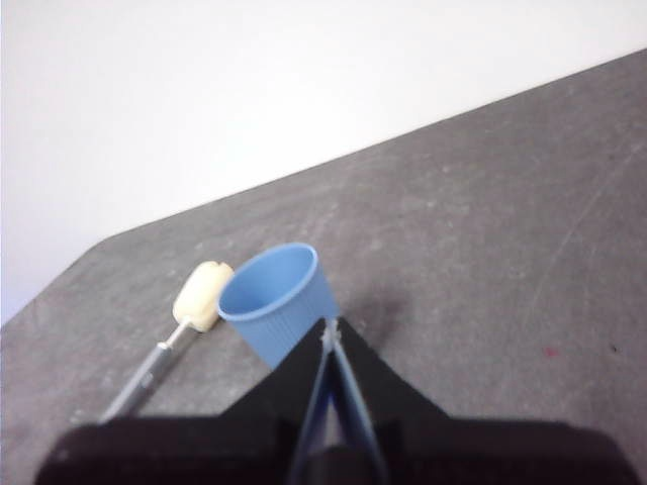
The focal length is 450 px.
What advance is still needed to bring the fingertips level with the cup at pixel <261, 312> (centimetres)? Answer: 14 cm
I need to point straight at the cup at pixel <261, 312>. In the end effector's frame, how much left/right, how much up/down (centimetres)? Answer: left: 5 cm, down: 8 cm
